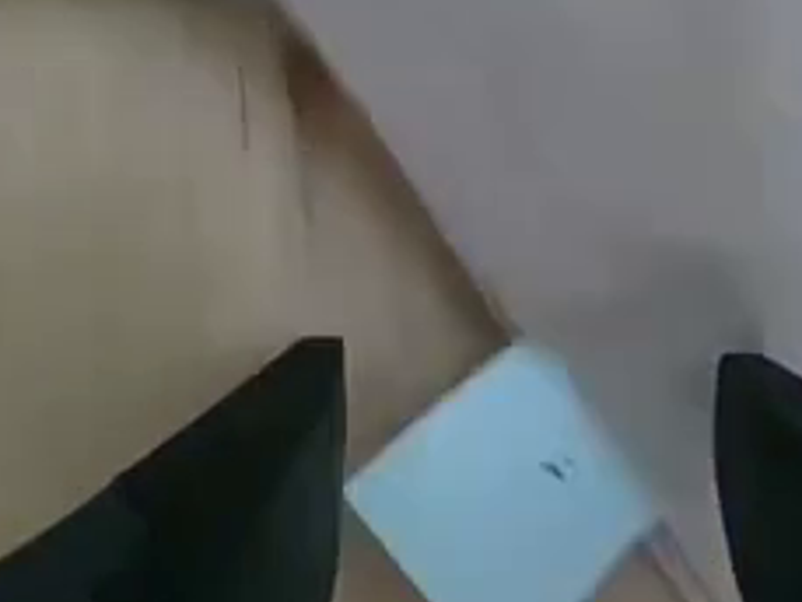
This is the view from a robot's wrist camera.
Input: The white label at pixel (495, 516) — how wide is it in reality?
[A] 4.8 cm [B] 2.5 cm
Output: B
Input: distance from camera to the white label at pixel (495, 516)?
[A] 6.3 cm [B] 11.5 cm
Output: B
